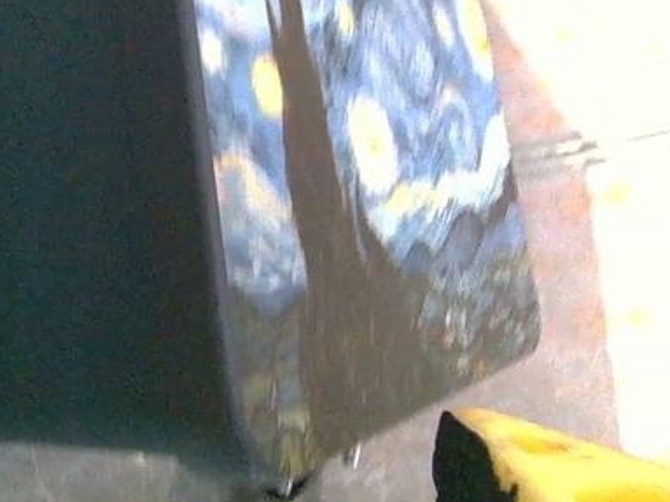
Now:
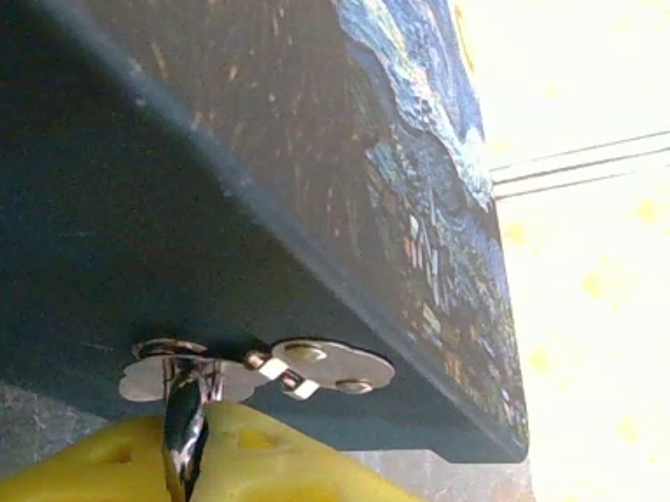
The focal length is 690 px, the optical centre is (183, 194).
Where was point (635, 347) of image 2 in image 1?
out of view
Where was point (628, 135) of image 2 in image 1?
out of view
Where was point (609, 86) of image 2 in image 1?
out of view
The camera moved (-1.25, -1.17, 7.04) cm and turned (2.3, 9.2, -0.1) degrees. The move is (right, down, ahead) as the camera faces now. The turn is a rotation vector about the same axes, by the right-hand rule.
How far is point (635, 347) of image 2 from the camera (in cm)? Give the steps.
Match in image 1: out of view, so can't triangulate
Depth by eye ≈ 66.3 cm
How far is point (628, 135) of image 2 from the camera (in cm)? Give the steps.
Match in image 1: out of view, so can't triangulate
Depth by eye ≈ 70.8 cm
